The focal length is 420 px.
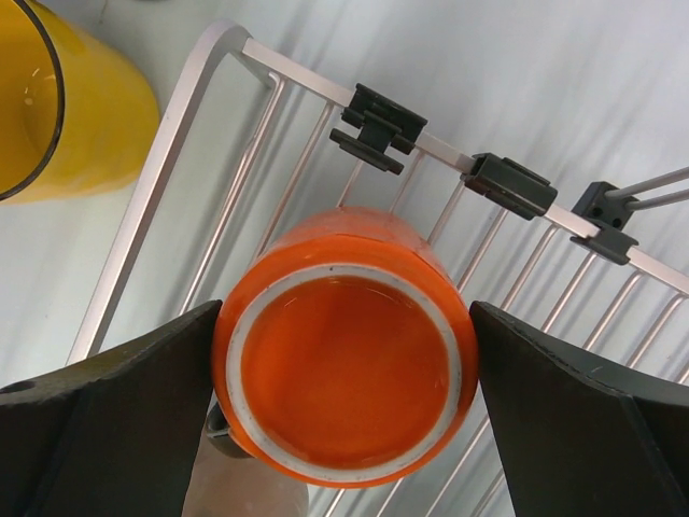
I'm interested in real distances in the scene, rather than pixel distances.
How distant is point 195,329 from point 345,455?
0.059m

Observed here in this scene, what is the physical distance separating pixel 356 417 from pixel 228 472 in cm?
9.7

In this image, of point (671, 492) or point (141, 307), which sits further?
point (141, 307)

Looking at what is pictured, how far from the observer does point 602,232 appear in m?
0.169

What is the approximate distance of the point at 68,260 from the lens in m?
0.254

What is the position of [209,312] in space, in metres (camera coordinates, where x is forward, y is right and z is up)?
(0.132, -0.044, -0.016)

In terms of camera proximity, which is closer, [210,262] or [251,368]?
[251,368]

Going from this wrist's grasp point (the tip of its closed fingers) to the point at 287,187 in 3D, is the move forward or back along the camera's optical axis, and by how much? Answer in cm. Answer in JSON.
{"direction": "forward", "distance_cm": 9.0}

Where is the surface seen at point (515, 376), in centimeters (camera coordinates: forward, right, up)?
(10.9, 4.3, -3.0)

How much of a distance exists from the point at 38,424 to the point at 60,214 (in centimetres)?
23.3

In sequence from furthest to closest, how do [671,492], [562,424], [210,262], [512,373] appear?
[210,262], [512,373], [562,424], [671,492]

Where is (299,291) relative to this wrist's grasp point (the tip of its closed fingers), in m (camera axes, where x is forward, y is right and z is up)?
(-0.030, -0.013, 0.008)

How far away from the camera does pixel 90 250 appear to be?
25.2 cm

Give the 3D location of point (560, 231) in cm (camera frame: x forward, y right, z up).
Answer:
(23.5, 11.8, 1.7)

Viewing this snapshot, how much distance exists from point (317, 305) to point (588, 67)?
0.664 feet

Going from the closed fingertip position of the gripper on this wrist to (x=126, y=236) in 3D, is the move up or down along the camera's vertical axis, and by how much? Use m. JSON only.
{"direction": "up", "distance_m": 0.026}

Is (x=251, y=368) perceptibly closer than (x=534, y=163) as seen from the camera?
Yes

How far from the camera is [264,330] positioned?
0.122 metres

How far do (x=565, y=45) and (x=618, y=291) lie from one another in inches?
5.43

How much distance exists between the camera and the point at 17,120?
225mm

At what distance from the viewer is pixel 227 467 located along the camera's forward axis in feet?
0.624

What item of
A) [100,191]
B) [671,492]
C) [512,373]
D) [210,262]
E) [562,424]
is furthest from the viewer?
[210,262]

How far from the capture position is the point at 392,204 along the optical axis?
23.8 centimetres

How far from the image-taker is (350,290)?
0.394 feet

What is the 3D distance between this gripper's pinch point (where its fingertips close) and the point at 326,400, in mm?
34

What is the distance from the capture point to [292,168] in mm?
238

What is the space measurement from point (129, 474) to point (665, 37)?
292mm
